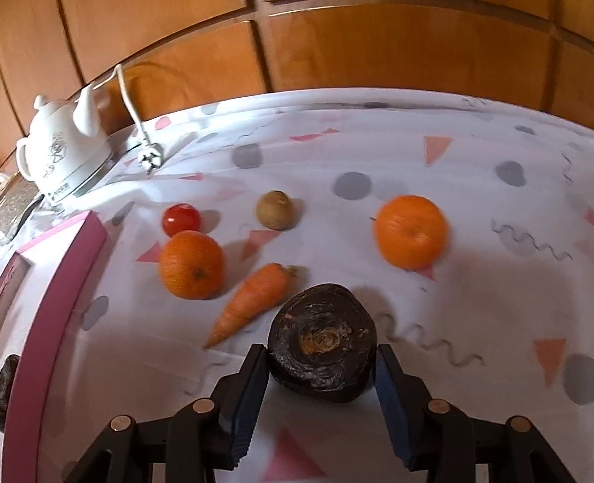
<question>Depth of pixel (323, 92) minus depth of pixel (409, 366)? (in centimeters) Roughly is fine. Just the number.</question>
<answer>22</answer>
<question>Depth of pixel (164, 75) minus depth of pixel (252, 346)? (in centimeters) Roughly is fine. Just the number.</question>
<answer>26</answer>
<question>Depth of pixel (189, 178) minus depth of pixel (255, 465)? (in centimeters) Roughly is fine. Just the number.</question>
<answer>17</answer>
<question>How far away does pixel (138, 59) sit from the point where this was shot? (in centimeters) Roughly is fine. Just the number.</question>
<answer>35</answer>
